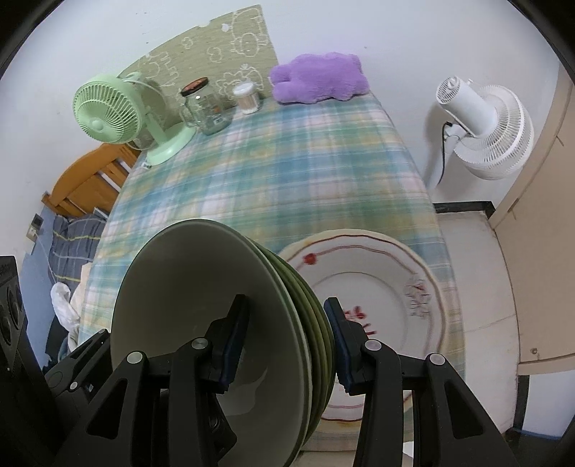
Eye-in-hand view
Input: Compute the depth difference, the spot at 269,155 minus the spot at 266,309.
Output: Approx. 27.2 centimeters
Input: Of the two, the spot at 114,153 and the spot at 214,313, which one is farther back?
Output: The spot at 114,153
Input: Checking: how far is the spot at 461,146 from my camera right now?
Output: Approx. 40.1 centimeters
Input: Tell me the distance from the viewpoint to the spot at 447,310.
Output: Approx. 19.6 centimeters
